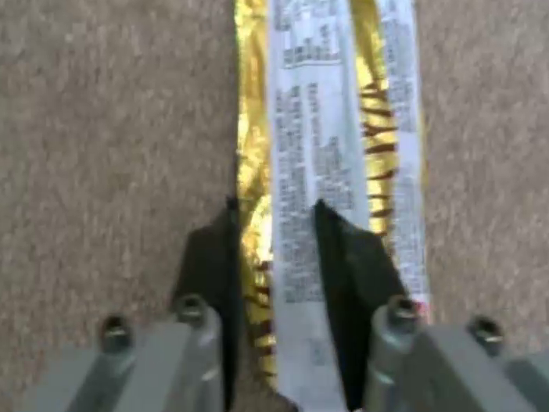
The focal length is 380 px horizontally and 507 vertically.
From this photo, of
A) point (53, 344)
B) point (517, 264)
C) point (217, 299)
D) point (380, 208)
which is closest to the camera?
point (217, 299)

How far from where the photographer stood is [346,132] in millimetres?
132

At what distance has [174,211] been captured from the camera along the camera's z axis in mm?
127

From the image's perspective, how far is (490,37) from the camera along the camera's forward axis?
17.6cm

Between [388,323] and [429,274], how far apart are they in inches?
2.97

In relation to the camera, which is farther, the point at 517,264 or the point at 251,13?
the point at 517,264

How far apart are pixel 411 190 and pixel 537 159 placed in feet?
0.255

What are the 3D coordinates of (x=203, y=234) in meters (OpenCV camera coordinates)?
(-0.020, 0.006, 0.106)

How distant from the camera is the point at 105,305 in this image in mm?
117

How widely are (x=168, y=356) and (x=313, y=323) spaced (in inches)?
2.43

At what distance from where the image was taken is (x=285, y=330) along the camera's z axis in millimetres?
120

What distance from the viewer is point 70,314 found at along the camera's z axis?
11.4 centimetres

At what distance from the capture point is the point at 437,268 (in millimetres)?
152

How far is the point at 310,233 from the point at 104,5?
9.2cm

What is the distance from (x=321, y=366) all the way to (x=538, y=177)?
12.2 centimetres

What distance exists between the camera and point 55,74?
123 millimetres

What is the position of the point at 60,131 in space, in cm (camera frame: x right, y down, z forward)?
(-7.0, -1.8, 12.1)

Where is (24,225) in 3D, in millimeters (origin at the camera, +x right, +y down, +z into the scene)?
(-78, 5, 114)

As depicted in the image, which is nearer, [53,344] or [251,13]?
[53,344]

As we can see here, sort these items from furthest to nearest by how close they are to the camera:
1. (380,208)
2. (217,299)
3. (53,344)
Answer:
(380,208), (53,344), (217,299)

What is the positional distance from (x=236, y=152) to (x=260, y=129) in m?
0.012

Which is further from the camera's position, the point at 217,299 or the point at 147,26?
the point at 147,26

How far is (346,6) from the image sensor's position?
13.9 centimetres
